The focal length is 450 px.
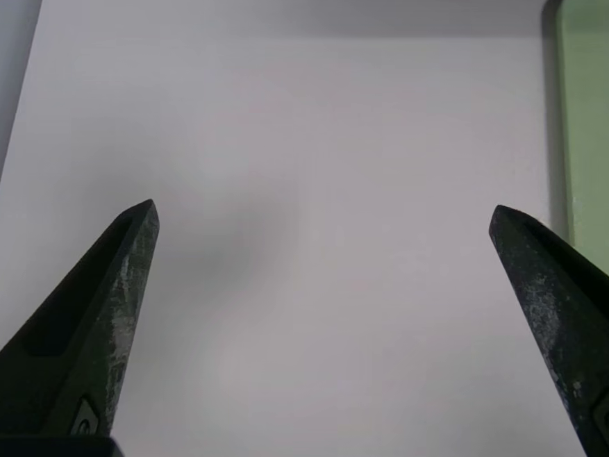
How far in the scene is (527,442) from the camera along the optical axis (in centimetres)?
27.7

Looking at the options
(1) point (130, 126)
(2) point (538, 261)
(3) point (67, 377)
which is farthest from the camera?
(1) point (130, 126)

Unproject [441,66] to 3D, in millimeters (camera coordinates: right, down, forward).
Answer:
(105, -124, 344)

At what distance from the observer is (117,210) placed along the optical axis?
0.338m

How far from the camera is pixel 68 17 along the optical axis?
386mm

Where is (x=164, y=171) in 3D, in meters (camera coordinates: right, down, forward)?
(-0.108, -0.044, 0.342)

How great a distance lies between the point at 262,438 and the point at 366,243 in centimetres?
14.7

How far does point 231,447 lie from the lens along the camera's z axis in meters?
0.290

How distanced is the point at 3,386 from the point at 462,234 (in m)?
0.291

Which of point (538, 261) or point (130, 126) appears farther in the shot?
point (130, 126)

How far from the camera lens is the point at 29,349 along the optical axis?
0.235 ft

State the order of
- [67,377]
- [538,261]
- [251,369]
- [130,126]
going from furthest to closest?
[130,126], [251,369], [538,261], [67,377]

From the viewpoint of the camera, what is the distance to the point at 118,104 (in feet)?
1.182

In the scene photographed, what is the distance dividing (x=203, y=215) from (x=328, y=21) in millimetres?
186

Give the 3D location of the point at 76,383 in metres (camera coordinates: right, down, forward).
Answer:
(-0.037, 0.025, 0.070)

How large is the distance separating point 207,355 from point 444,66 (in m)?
0.275

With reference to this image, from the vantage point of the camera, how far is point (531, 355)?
28.9 centimetres

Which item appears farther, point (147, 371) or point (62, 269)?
point (62, 269)

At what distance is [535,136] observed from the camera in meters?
0.324

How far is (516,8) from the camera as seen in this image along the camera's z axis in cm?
35.1

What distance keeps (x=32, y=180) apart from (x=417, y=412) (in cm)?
33.6

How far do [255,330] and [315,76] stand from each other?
0.199 m
